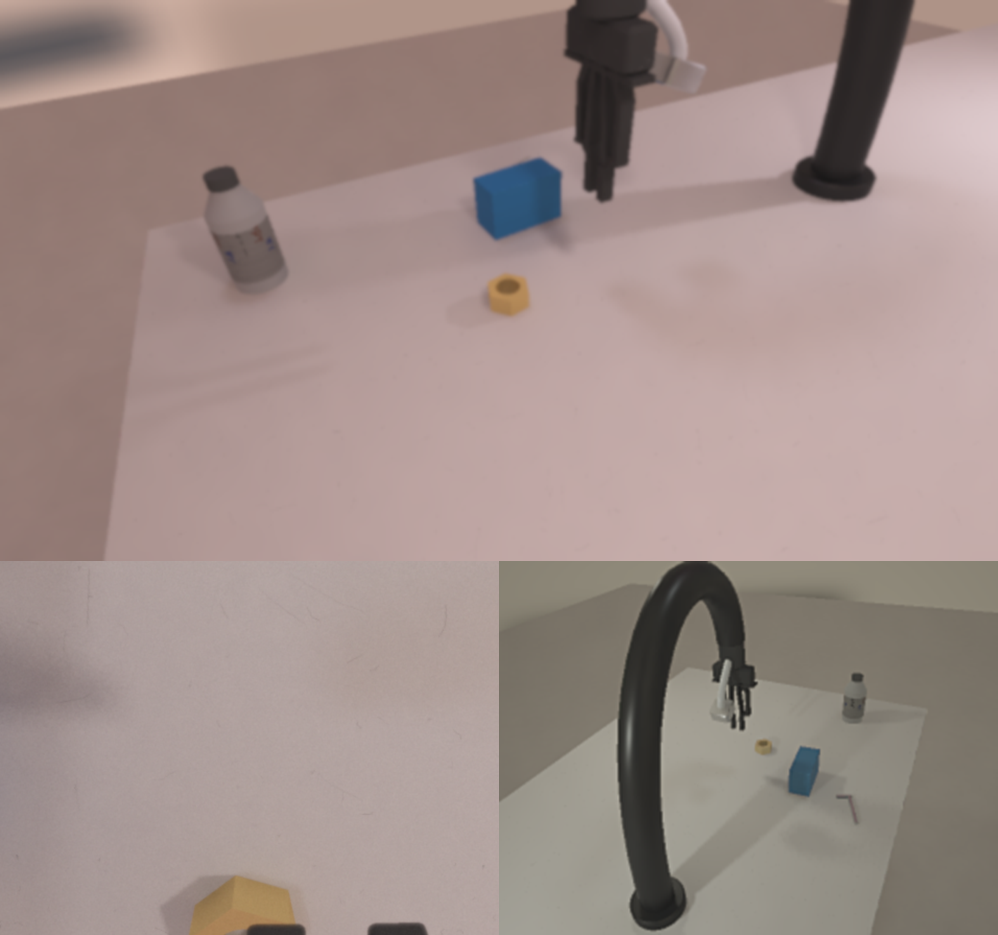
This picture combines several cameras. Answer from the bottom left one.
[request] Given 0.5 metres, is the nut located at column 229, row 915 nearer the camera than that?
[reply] yes
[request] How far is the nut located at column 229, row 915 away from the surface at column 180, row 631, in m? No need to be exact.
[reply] 0.10 metres
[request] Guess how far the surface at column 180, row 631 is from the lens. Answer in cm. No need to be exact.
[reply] 19 centimetres
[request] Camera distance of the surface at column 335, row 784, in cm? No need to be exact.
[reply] 21 centimetres
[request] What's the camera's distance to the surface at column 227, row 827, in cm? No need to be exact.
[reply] 22 centimetres
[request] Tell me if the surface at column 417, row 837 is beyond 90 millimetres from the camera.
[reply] yes
